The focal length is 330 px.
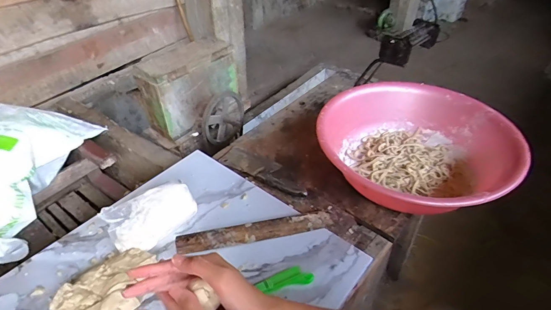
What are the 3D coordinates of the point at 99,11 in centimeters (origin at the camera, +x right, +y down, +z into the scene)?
(-81.7, -66.5, 155.2)

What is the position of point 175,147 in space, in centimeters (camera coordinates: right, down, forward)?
(-35.0, -2.7, 116.6)

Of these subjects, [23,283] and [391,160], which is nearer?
[23,283]

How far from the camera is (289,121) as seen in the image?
37.37 inches

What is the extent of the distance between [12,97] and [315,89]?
1231 mm

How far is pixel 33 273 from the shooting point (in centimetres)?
60.3

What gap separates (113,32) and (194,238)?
4.785 feet

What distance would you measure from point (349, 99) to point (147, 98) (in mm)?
659

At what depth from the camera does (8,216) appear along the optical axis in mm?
907

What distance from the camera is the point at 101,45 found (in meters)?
1.637

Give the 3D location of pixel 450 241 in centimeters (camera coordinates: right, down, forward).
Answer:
(81.1, 39.9, 155.1)

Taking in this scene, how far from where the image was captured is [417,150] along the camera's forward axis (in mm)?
803

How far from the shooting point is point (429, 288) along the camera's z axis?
4.692ft

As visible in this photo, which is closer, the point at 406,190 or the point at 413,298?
the point at 406,190

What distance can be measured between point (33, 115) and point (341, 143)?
0.987 m

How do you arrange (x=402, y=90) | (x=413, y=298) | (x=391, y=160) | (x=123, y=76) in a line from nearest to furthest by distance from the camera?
(x=391, y=160)
(x=402, y=90)
(x=413, y=298)
(x=123, y=76)

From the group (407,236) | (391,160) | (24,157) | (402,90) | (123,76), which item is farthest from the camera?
(123,76)

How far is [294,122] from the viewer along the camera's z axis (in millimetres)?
954

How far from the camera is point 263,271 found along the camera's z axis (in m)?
0.593

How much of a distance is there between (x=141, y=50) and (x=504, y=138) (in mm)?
1720

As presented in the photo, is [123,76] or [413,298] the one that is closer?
[413,298]

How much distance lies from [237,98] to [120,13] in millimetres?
897

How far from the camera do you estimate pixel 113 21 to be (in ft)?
5.328
